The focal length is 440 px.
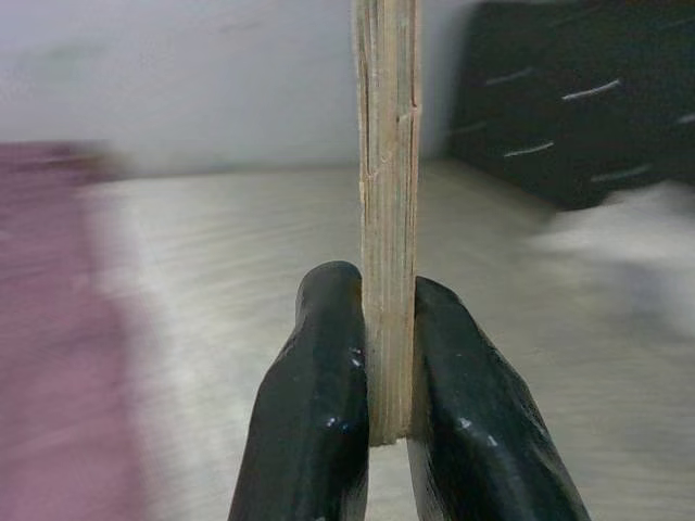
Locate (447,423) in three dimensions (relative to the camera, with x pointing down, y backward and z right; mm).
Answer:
(22, -60, 13)

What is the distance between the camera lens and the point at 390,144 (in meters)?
0.069

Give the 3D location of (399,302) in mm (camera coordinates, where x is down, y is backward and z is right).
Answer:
(7, -74, 8)

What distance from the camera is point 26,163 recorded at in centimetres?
103.3

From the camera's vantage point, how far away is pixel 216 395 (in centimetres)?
57.4

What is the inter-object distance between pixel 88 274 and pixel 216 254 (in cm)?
22.7

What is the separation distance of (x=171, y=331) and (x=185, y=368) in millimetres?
92

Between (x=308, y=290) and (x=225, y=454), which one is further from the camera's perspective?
(x=225, y=454)

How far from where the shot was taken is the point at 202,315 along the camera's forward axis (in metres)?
0.720

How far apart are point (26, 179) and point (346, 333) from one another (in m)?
1.218

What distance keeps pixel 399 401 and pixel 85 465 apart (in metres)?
0.501

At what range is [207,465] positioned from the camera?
0.485 m

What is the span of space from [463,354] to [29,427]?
23.13 inches

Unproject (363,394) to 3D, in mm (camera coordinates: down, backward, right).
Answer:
(19, -64, 2)

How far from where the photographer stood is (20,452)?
0.461 meters

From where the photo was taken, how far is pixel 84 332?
0.627 m

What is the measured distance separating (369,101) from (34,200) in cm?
115.2

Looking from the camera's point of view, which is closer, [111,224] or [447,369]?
[447,369]

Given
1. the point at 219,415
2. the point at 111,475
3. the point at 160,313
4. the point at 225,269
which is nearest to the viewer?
the point at 111,475

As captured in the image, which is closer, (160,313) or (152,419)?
(152,419)

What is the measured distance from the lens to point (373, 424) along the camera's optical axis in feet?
0.254

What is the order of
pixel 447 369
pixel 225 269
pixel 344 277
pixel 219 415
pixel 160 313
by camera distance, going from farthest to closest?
1. pixel 225 269
2. pixel 160 313
3. pixel 219 415
4. pixel 344 277
5. pixel 447 369

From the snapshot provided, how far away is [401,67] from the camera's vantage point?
67 millimetres
